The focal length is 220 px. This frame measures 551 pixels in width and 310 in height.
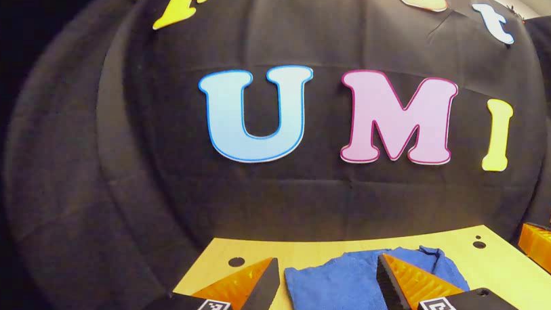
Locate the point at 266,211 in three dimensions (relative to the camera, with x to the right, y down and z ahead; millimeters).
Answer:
(-32, 195, 647)

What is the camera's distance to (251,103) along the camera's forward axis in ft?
1.892

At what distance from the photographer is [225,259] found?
651 millimetres

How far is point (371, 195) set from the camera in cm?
59.2

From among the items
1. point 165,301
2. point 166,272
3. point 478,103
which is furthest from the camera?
point 166,272

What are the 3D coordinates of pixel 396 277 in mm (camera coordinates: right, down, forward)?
(65, 79, 90)

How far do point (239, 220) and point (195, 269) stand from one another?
0.854 feet

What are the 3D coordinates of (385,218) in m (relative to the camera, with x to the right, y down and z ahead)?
(0.347, 0.229, 0.600)

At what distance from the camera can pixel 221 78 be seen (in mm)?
574

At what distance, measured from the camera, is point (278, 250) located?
67.6cm

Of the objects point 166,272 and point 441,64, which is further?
point 166,272

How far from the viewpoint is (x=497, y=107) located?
0.423 m

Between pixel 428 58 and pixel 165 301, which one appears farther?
pixel 428 58

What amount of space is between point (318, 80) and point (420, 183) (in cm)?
46.7

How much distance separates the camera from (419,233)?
586mm

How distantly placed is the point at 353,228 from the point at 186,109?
0.669 meters

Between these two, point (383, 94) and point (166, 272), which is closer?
point (383, 94)

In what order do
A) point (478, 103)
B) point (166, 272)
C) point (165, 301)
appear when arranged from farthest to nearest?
1. point (166, 272)
2. point (478, 103)
3. point (165, 301)

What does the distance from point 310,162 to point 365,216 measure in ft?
0.879

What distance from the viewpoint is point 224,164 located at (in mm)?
631

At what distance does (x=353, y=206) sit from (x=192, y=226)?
561 mm

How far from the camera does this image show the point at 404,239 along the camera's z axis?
0.607 meters

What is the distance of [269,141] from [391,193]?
1.333ft
